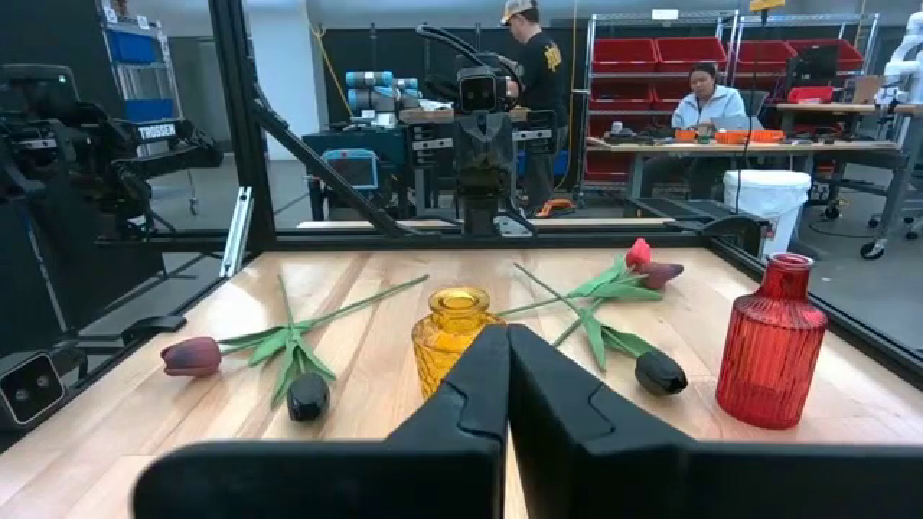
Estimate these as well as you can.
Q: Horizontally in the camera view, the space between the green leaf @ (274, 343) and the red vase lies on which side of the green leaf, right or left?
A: right
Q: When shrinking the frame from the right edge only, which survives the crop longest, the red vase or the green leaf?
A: the green leaf
